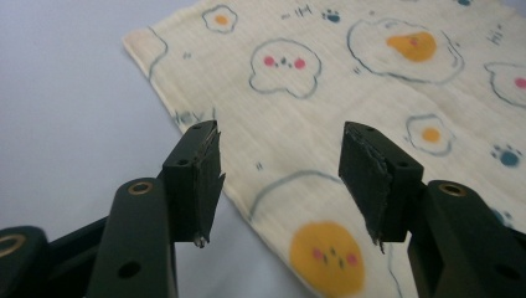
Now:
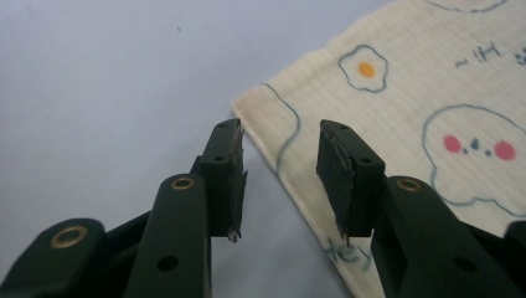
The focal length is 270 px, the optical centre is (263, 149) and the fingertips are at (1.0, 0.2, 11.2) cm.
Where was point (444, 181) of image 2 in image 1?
[258, 81]
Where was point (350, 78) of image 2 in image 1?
[208, 24]
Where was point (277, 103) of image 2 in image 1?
[154, 37]
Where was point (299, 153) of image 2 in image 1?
[164, 66]
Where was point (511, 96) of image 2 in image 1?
[313, 35]
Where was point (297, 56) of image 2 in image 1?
[171, 11]
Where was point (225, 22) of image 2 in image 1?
out of view
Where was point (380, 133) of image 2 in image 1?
[221, 55]
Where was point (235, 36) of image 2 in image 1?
out of view
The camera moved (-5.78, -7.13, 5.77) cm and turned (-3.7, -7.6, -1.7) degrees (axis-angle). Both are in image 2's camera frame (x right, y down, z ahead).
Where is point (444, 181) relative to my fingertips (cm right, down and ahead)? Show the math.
Match in image 1: (258, 81)
Lens distortion: small
With the camera's turn undone = (258, 81) rotated by (3.7, 7.6, 1.7) degrees = (297, 62)
Disparity in x = 297 - 444 = -147 px
Pixels from centre = 297 - 263 = 34 px
Depth = (focal length * move right - pixels from centre * move ahead) / disparity = (270 * (-5.78) - 34 * 5.77) / (-147) = (-1560.6 - 196.18) / (-147) = -1756.78 / (-147) = 12.0 cm
Right of the camera ≈ 8.2 cm
Down from the camera ≈ 1.5 cm
From the fingertips = (right, down, depth) - fingertips = (8.2, 1.5, 12.0) - (1.0, 0.2, 11.2) = (7.2, 1.3, 0.8) cm
Between the fingers? no
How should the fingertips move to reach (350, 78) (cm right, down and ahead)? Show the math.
Match in image 1: (208, 24)
Lens distortion: small
With the camera's turn undone = (208, 24) rotated by (3.7, 7.6, 1.7) degrees = (247, 3)
Disparity in x = 247 - 350 = -103 px
Pixels from centre = 247 - 263 = -16 px
Depth = (focal length * move right - pixels from centre * move ahead) / disparity = (270 * (-5.78) - (-16) * 5.77) / (-103) = (-1560.6 - (-92.32)) / (-103) = -1468.28 / (-103) = 14.3 cm
Right of the camera = (x - centre x) * depth / focal length = (350 - 263) * 14.3 / 270 = 4.6 cm
Down from the camera = (y - centre y) * depth / focal length = (78 - 149) * 14.3 / 270 = -3.8 cm
From the fingertips = (right, down, depth) - fingertips = (4.6, -3.8, 14.3) - (1.0, 0.2, 11.2) = (3.6, -4.0, 3.1) cm
Between the fingers? no
